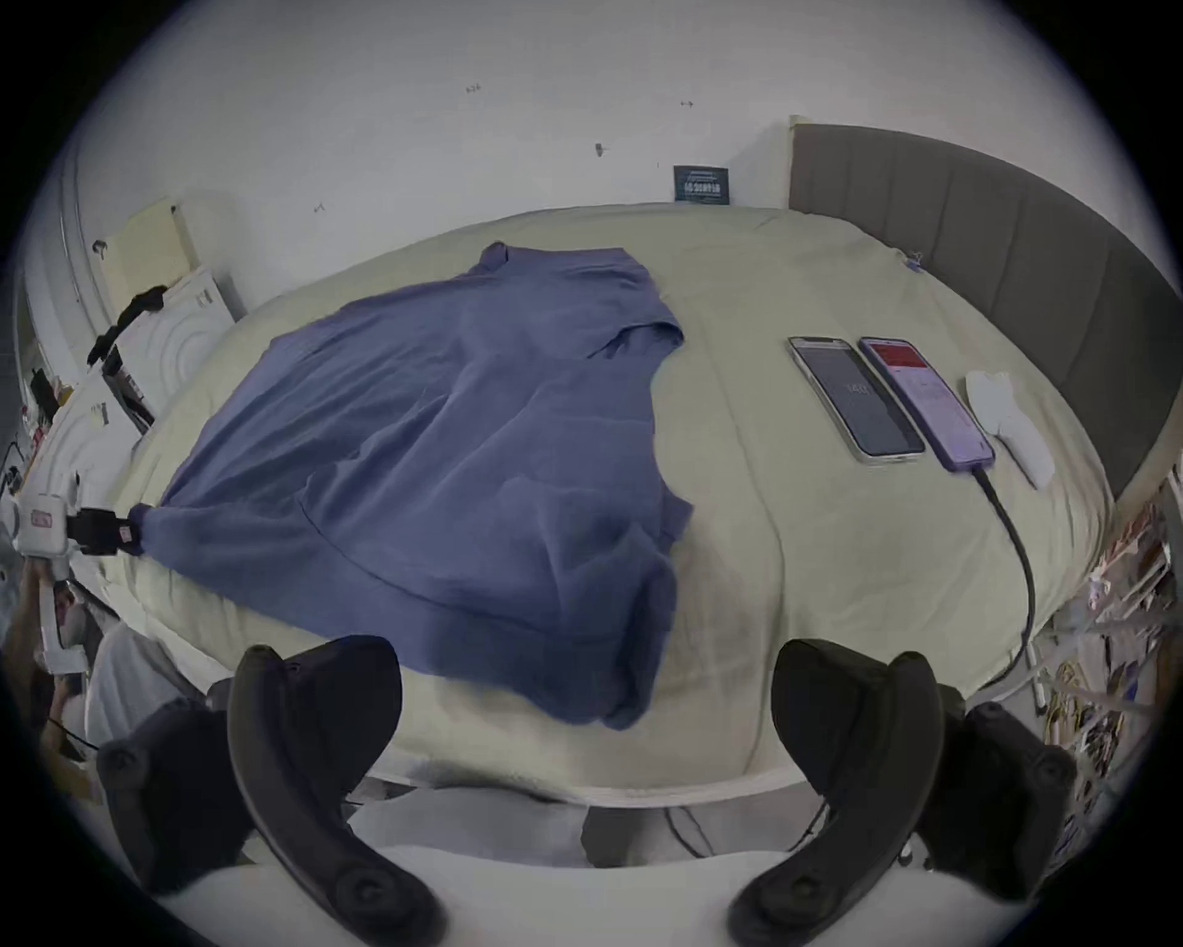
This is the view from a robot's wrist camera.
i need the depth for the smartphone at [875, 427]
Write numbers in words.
eight inches
